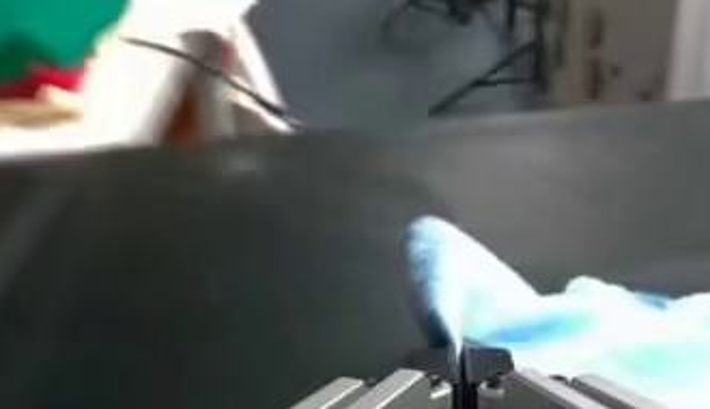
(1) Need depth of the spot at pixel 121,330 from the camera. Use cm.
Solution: ~36.4 centimeters
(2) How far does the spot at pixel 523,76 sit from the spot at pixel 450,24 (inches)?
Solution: ~31.3 inches
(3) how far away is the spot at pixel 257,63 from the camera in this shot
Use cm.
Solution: ~112.4 centimeters
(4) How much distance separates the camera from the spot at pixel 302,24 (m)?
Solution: ~3.518 meters
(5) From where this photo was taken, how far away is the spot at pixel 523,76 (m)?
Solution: ~2.673 meters
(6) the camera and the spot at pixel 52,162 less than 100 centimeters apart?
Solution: yes
